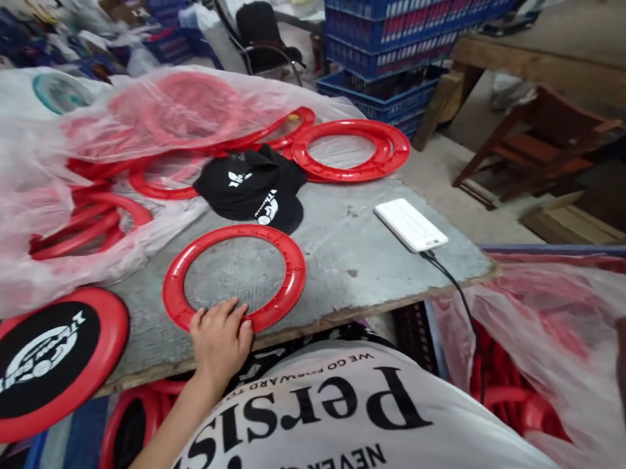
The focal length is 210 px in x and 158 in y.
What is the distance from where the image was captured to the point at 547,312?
0.678 m

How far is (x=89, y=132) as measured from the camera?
1.613ft

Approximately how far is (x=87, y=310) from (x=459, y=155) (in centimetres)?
188.6

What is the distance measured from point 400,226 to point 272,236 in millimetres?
264

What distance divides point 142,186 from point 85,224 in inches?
7.44

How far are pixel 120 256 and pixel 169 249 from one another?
3.71 inches

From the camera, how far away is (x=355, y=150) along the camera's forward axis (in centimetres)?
58.0

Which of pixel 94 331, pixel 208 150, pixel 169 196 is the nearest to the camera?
pixel 94 331

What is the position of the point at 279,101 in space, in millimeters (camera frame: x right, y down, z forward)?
(-89, -468, 541)

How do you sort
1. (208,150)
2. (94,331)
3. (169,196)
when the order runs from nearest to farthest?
(94,331)
(169,196)
(208,150)

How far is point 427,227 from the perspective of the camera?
40.5 cm

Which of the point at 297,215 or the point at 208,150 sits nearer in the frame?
the point at 297,215

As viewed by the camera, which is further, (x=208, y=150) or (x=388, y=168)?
(x=208, y=150)

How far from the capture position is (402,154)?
0.516 m

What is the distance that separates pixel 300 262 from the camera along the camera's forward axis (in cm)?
40.6

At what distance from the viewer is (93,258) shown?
0.393 m

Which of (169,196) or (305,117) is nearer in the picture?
(169,196)

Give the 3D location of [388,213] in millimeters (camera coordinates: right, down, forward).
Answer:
(153, -55, 428)

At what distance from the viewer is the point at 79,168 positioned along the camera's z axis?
557 millimetres

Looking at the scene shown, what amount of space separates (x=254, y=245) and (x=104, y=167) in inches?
21.67

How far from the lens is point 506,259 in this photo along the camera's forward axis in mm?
702

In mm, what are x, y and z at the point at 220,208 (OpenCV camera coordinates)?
(-240, -89, 517)

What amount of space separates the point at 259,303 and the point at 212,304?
0.332 feet
